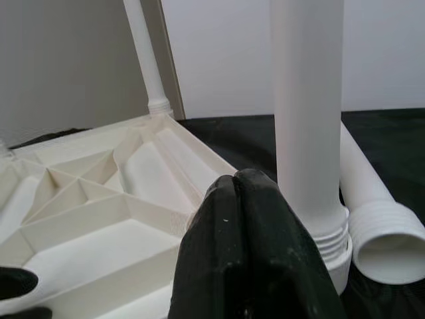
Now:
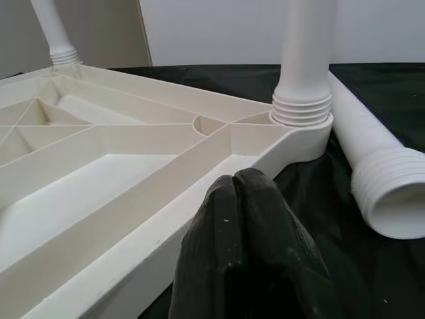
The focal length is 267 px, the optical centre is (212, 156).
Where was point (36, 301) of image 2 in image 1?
out of view
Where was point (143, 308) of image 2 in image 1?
out of view
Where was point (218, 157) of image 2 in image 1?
hidden
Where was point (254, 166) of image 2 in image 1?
hidden
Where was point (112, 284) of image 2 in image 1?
out of view
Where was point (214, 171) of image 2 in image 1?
hidden
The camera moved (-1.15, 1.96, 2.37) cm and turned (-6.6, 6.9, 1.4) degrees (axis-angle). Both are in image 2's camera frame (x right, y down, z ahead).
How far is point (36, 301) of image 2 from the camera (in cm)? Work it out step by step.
In image 1: out of view, so can't triangulate
Depth by eye ≈ 12.8 cm
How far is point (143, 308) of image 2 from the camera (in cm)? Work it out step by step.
In image 1: out of view, so can't triangulate
Depth by eye ≈ 12.0 cm
